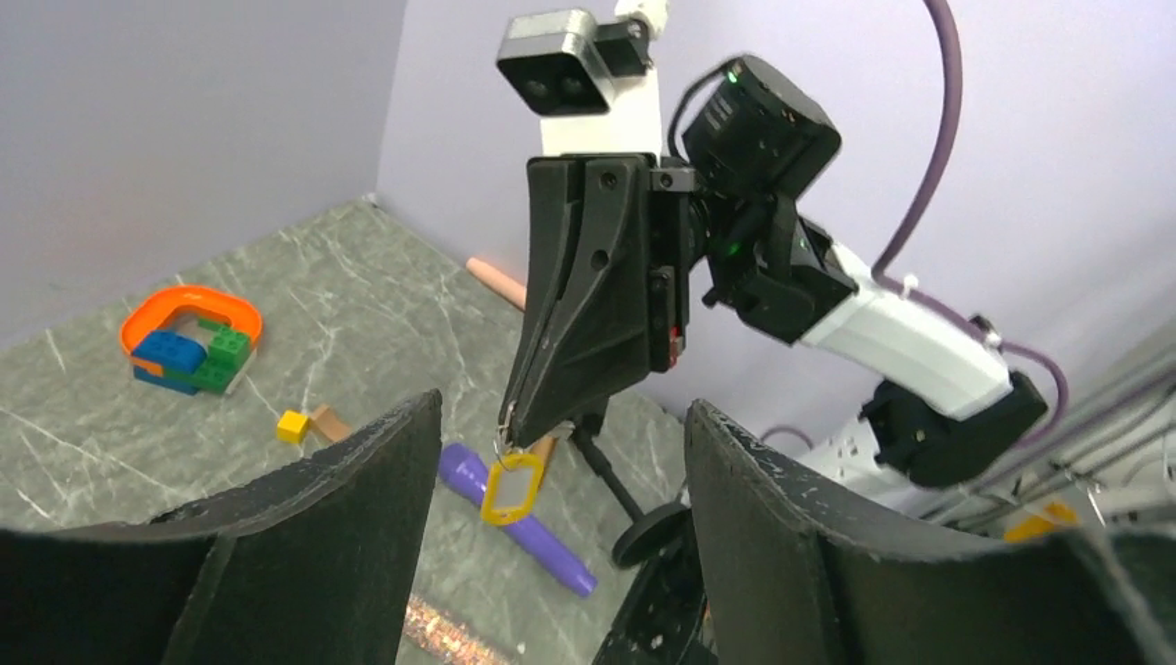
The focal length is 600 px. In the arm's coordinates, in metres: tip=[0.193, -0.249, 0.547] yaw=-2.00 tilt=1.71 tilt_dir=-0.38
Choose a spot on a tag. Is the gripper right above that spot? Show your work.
Tag: pixel (516, 471)
Going straight down, the gripper lands: below the image
Error right in the image ≈ 0.012 m
Error up in the image ≈ 0.044 m
Image right, in the arm's axes = (cos(yaw), sin(yaw)) = (cos(-2.00), sin(-2.00)) = (-0.416, -0.909)
Image up, in the arm's axes = (-sin(yaw), cos(yaw)) = (0.909, -0.416)
Move = error right · image right + error up · image up = 0.012 · (-0.416, -0.909) + 0.044 · (0.909, -0.416) = (0.035, -0.029) m
Target = tip + move = (0.193, -0.249) + (0.035, -0.029) = (0.228, -0.278) m
Distance to move = √(0.035² + (-0.029)²) = 0.045 m
Lined up (within 0.02 m)? 0.045 ≥ 0.02, so no
